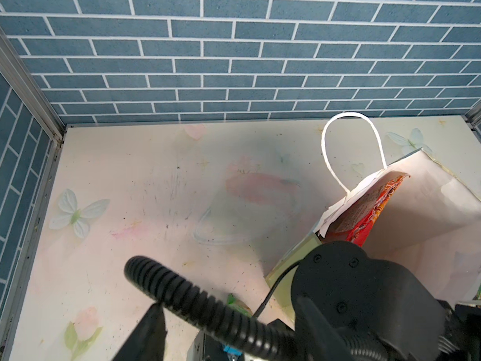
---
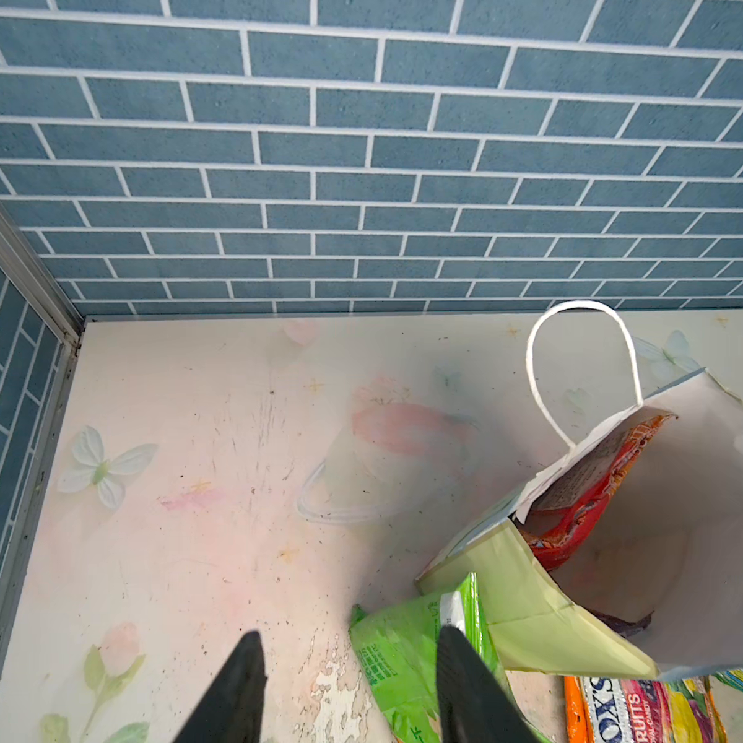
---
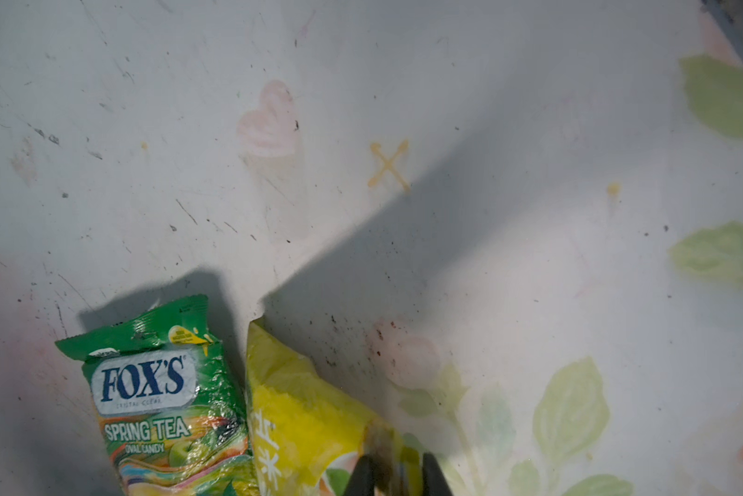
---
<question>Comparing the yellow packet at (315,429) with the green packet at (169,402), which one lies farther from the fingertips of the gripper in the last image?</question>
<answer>green packet</answer>
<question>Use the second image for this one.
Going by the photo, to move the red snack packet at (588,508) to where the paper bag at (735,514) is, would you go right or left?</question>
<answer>right</answer>
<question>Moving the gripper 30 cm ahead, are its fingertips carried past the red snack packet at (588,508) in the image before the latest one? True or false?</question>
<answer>True.</answer>
